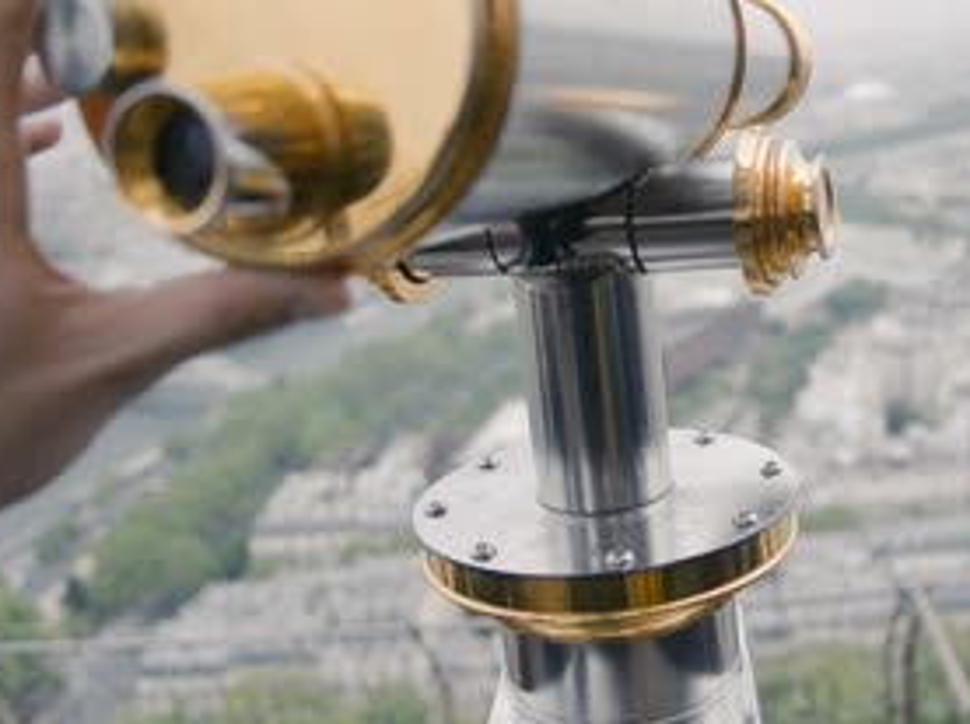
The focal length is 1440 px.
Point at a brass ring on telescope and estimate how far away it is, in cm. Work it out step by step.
Pixel: (614, 592)
Edges: (439, 592), (789, 550)
Size in the image = √((789 - 439)² + (592 - 550)²) = 353 px
Real size ≈ 15.8 cm
Distance from the camera = focal length · real size / size in the image = 1440 · 15.8 / 353 = 64.5 cm
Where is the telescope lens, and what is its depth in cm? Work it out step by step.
Pixel: (183, 159)
Edges: (180, 110), (190, 208)
Size in the image = √((190 - 180)² + (208 - 110)²) = 99 px
Real size ≈ 2.7 cm
Distance from the camera = focal length · real size / size in the image = 1440 · 2.7 / 99 = 39.3 cm
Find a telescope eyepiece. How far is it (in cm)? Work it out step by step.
Pixel: (243, 152)
Edges: (106, 152), (386, 152)
Size in the image = 386 - 106 = 280 px
Real size ≈ 7.5 cm
Distance from the camera = focal length · real size / size in the image = 1440 · 7.5 / 280 = 38.6 cm
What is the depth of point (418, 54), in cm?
39.1
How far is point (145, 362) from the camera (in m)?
0.45
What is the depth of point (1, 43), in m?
0.42
